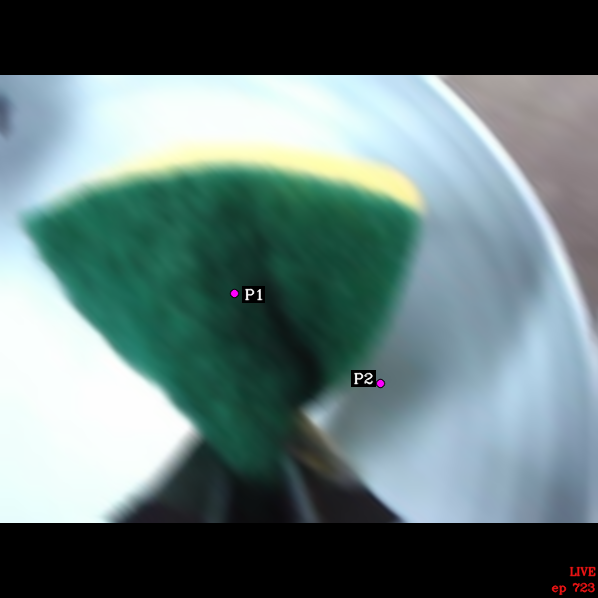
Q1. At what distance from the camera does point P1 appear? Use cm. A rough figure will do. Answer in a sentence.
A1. The distance between the lens and point P1 is 11 centimeters.

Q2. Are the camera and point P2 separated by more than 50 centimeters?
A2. no

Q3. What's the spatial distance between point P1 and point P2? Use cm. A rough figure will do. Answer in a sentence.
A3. Taking depth into account, point P1 and point P2 are 14 centimeters apart.

